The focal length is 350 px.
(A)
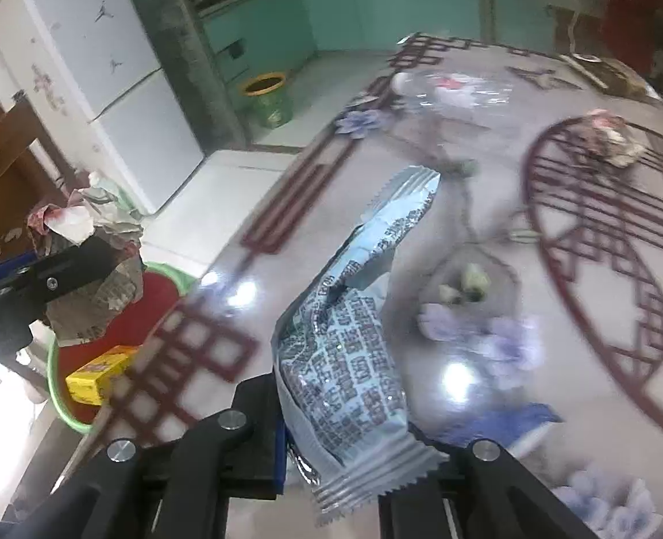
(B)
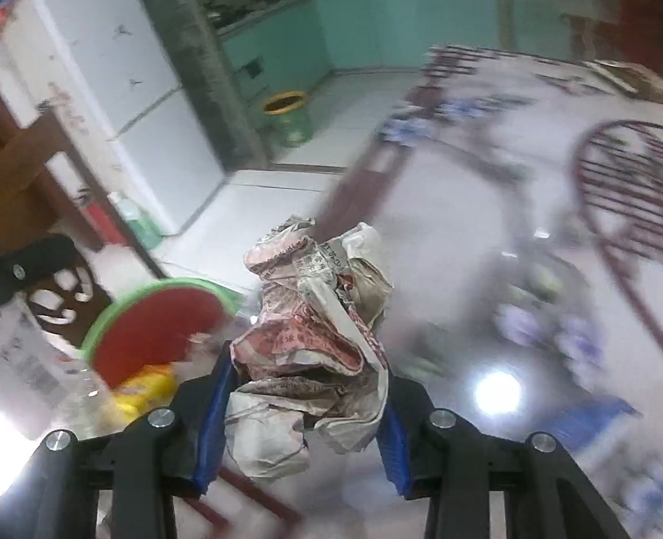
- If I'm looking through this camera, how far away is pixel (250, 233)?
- 1.555m.
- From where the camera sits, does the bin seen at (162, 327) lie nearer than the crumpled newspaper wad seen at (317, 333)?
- No.
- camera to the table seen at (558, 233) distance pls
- 0.252m.
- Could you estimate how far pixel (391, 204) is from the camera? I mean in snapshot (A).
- 0.095m.
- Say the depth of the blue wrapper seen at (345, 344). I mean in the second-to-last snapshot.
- 0.079m.
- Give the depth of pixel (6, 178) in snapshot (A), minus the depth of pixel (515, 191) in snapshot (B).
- 1.145m.
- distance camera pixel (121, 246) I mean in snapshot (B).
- 1.774m.
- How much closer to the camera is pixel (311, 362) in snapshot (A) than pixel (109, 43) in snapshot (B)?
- 0.961m.
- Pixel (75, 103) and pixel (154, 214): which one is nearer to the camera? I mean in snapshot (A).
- Pixel (75, 103).
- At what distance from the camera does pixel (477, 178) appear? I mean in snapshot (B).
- 0.317m.
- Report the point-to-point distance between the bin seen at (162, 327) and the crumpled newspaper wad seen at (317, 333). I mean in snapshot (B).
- 0.446m.
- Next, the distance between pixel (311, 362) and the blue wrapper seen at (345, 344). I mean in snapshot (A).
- 0.009m.
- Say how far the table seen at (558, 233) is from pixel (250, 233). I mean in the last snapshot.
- 1.425m.
